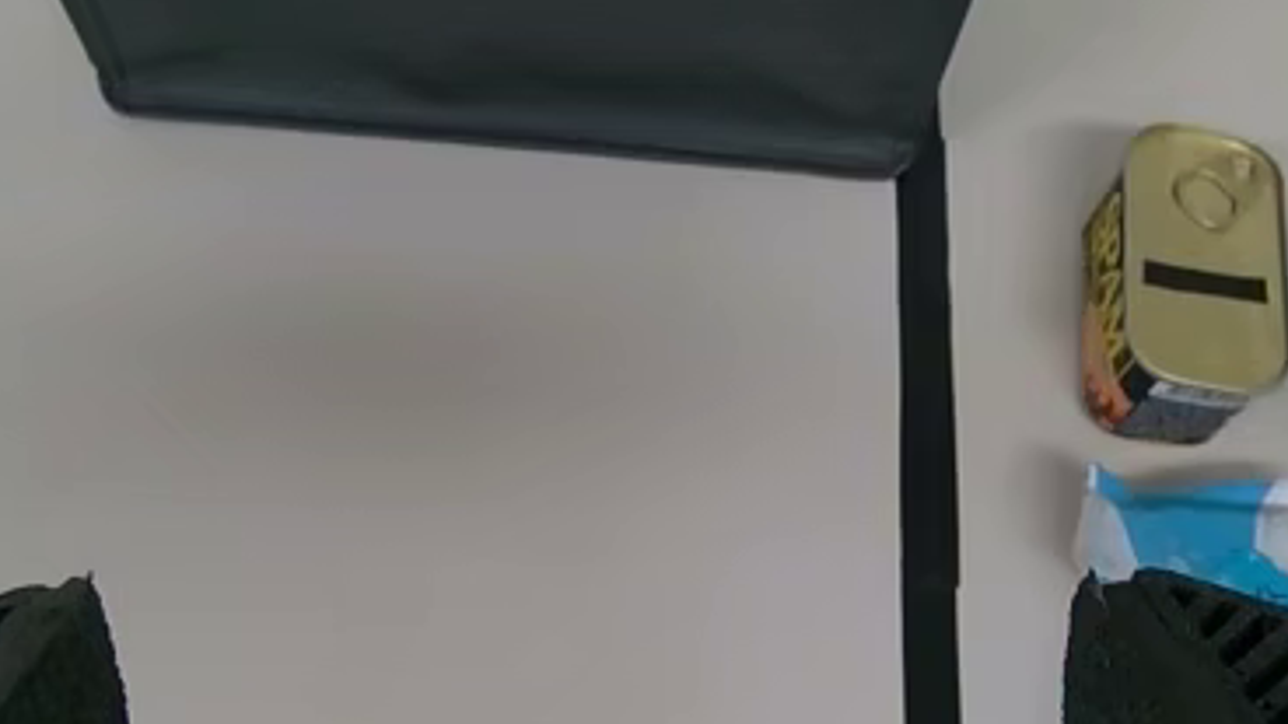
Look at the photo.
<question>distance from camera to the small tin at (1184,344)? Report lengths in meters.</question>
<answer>0.443</answer>
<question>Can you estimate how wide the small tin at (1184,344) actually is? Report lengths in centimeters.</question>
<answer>6.4</answer>
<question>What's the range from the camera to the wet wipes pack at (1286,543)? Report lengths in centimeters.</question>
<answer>47.0</answer>
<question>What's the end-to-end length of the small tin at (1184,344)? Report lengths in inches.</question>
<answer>4.3</answer>
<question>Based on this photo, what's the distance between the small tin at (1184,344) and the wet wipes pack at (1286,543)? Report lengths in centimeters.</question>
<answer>8.3</answer>
